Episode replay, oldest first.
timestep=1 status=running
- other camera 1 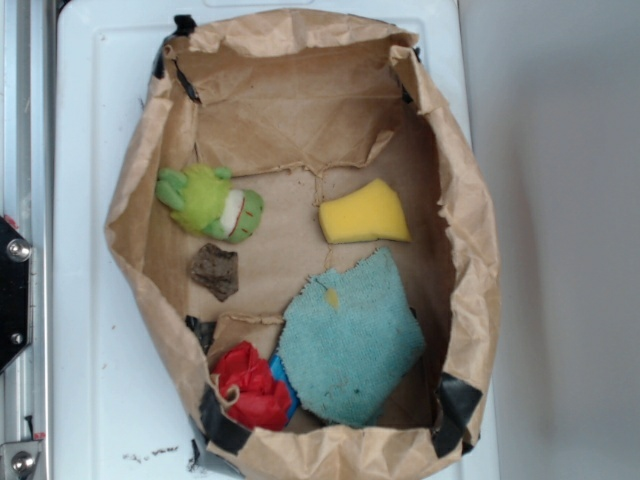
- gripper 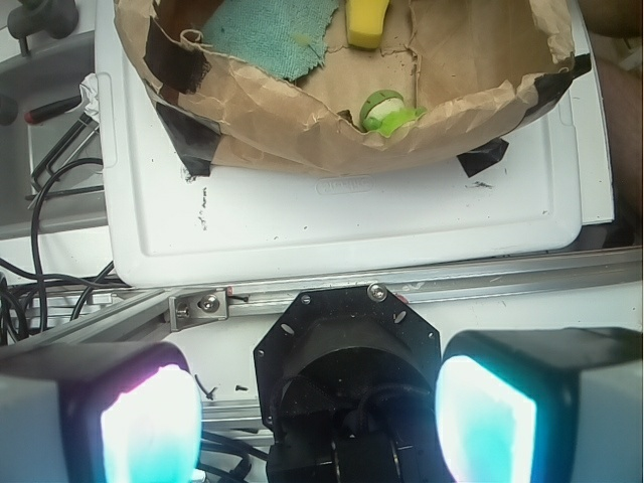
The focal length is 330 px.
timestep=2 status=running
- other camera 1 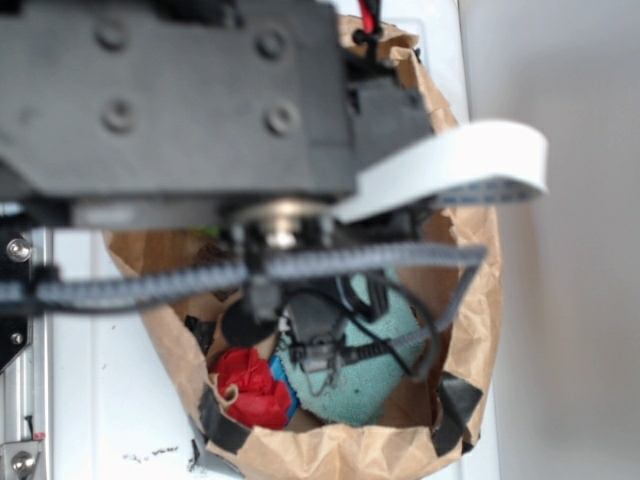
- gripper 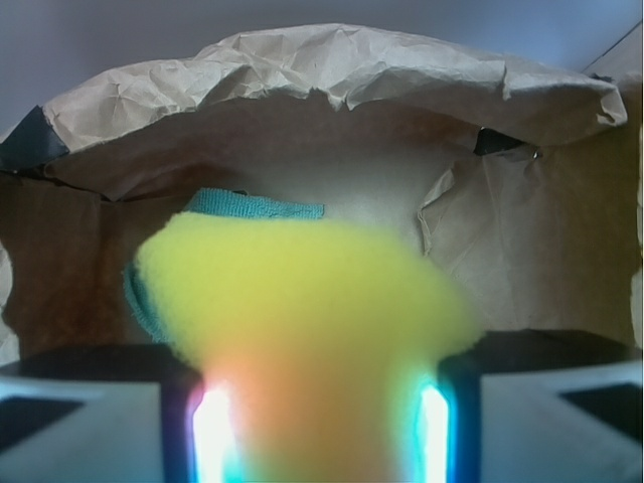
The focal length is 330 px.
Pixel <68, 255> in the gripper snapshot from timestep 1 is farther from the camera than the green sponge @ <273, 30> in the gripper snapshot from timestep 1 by 1.5 in.
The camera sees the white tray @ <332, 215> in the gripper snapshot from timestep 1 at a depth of 10.6 in.
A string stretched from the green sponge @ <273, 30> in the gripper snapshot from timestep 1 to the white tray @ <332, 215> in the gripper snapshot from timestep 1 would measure 6.1 in.
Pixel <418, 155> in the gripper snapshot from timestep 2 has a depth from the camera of 8.0 in.
